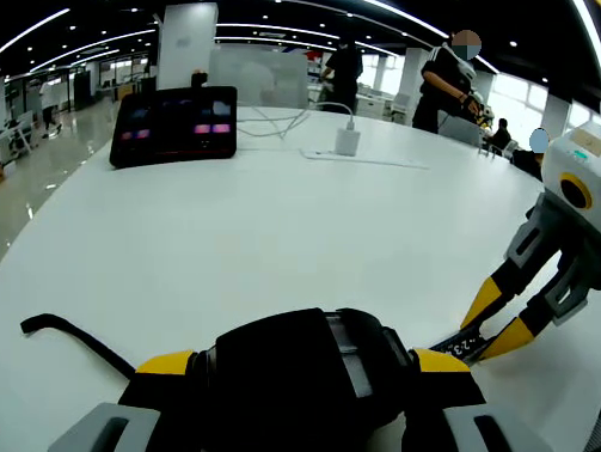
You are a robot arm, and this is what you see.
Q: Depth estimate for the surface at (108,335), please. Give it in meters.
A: 0.128 m
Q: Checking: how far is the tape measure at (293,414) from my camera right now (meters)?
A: 0.057 m
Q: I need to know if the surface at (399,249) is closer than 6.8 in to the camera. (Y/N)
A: N
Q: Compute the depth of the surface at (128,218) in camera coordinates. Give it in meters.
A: 0.243 m
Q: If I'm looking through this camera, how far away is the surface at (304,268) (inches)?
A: 8.6 in
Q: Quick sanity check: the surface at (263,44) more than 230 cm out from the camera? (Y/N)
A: Y
